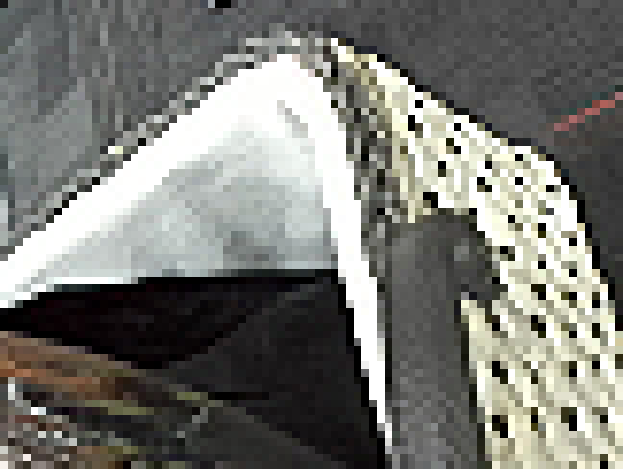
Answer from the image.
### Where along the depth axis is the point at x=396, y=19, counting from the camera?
Approximately 1.044 m.

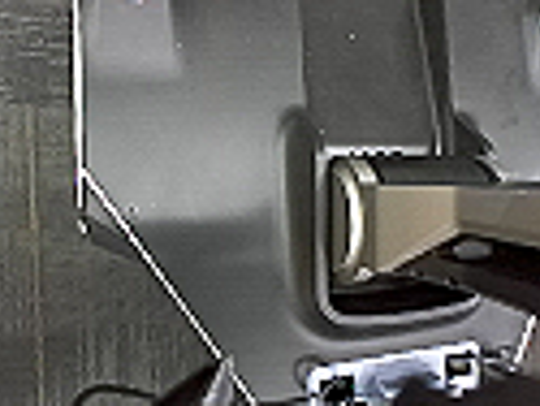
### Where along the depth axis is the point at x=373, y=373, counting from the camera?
Approximately 0.421 m.

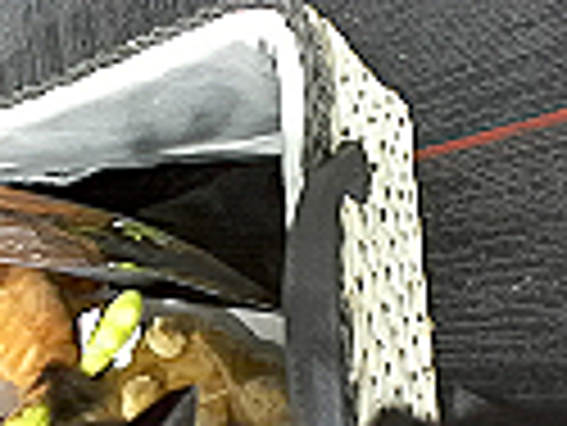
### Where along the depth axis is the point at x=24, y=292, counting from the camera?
Approximately 0.326 m.

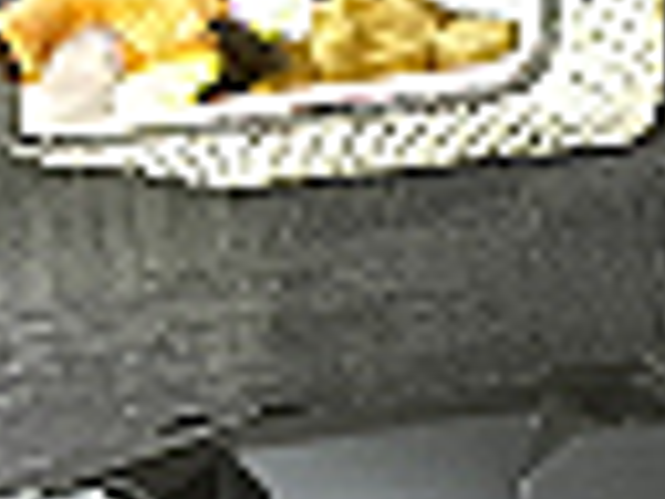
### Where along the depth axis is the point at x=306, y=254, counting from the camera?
Approximately 0.720 m.

